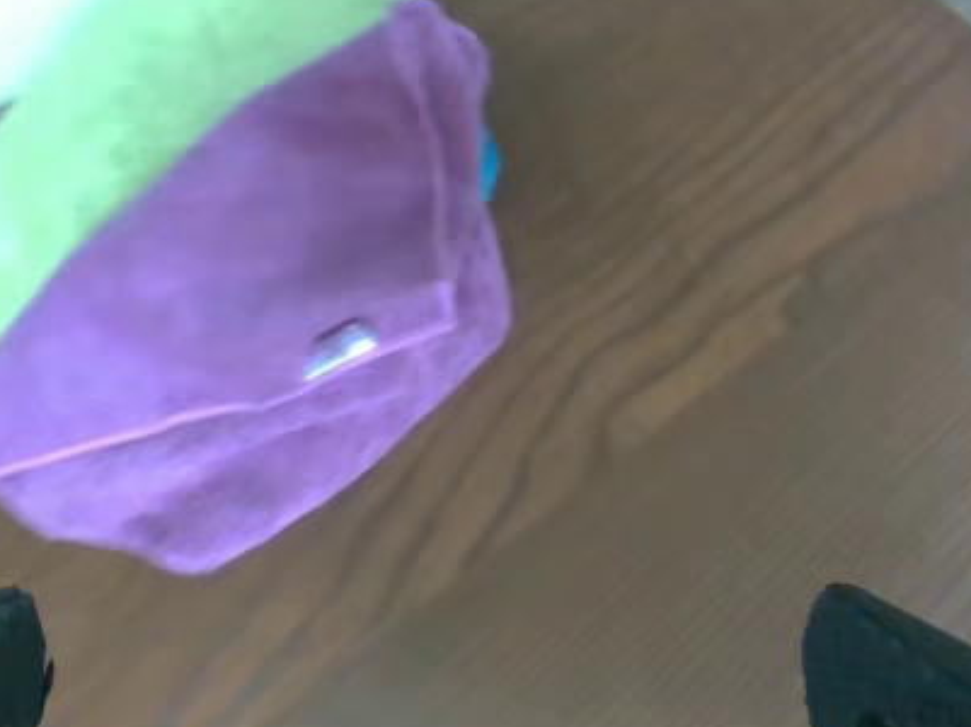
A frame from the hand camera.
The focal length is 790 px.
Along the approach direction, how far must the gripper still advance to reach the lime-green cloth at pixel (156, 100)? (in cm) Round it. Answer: 29 centimetres
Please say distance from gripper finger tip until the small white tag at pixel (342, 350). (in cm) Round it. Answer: 22 centimetres
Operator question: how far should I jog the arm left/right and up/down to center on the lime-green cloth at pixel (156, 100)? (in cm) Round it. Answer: left: 12 centimetres; up: 3 centimetres
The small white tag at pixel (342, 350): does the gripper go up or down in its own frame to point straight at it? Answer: down
